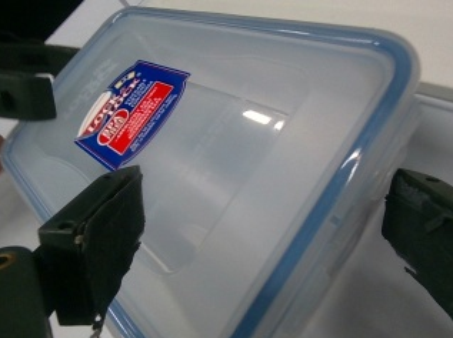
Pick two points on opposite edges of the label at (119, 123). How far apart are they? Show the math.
True span ≈ 5.1 cm
Endpoints: (93, 156), (167, 67)
Span in the image = √((167 - 93)² + (156 - 67)²) = 116 px
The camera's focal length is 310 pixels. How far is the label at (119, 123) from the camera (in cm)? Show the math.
Depth = focal length × true span / span in the image = 310 × 5.1 / 116 = 13.6 cm
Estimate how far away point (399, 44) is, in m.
0.094
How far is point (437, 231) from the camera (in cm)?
7.3
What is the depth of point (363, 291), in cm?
12.7
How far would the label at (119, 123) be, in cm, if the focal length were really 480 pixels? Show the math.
Depth = focal length × true span / span in the image = 480 × 5.1 / 116 = 21.1 cm
